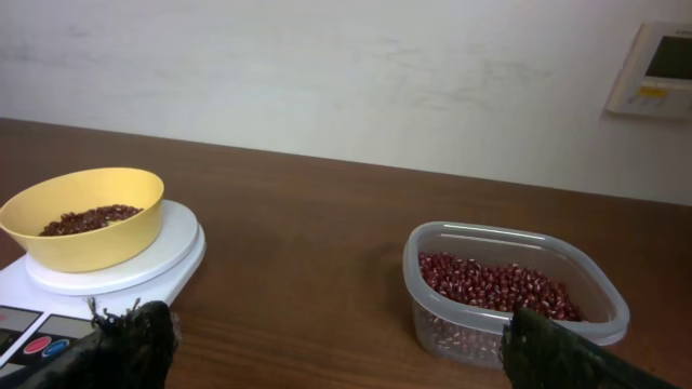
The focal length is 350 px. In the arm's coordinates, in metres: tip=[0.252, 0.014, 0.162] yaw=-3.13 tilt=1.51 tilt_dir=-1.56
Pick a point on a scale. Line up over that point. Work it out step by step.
Scale: at (44, 293)
Going straight down, the gripper lands: below the image
Gap right in the image: about -0.236 m
Gap up in the image: about 0.144 m
Image right, in the arm's axes = (cos(yaw), sin(yaw)) = (cos(-3.13), sin(-3.13)) = (-1.000, -0.012)
Image up, in the arm's axes = (-sin(yaw), cos(yaw)) = (0.012, -1.000)
Move = gap right * image right + gap up * image up = -0.236 * (-1.000, -0.012) + 0.144 * (0.012, -1.000) = (0.238, -0.141) m
New position = tip + move = (0.252, 0.014) + (0.238, -0.141) = (0.490, -0.127) m
Length of the move = sqrt(0.238^2 + (-0.141)^2) = 0.277 m
Lined up before moving (within 0.02 m)? 0.277 >= 0.02, so no
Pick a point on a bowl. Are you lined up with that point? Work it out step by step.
Bowl: at (82, 190)
Going straight down, the gripper lands: below the image
Gap right in the image: about -0.252 m
Gap up in the image: about 0.235 m
Image right, in the arm's axes = (cos(yaw), sin(yaw)) = (cos(-3.13), sin(-3.13)) = (-1.000, -0.012)
Image up, in the arm's axes = (-sin(yaw), cos(yaw)) = (0.012, -1.000)
Move = gap right * image right + gap up * image up = -0.252 * (-1.000, -0.012) + 0.235 * (0.012, -1.000) = (0.255, -0.232) m
New position = tip + move = (0.252, 0.014) + (0.255, -0.232) = (0.507, -0.218) m
Length of the move = sqrt(0.255^2 + (-0.232)^2) = 0.345 m
Lined up (within 0.02 m)? 0.345 >= 0.02, so no
